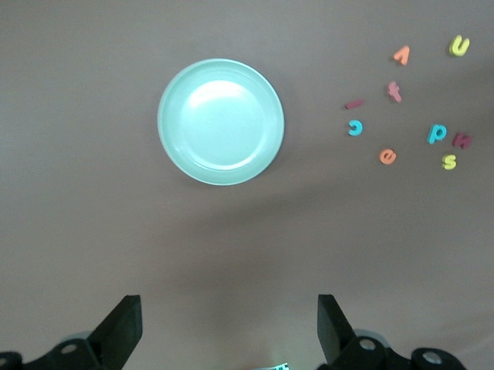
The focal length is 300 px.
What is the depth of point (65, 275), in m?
0.571
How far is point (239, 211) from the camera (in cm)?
54.0
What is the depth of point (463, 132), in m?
0.507
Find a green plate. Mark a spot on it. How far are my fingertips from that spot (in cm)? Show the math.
Where the fingertips would meet: at (230, 301), depth ≈ 16.4 cm
Green plate: at (221, 123), depth ≈ 49.1 cm
Forward = object depth − fingertip depth = 49.1 − 16.4 = 32.7 cm
Right of the fingertips ≈ -3.5 cm
Down from the fingertips ≈ -16.8 cm
Straight-line distance = √(forward² + right² + down²) = √(32.7² + (-3.5)² + (-16.8)²) = 36.9 cm
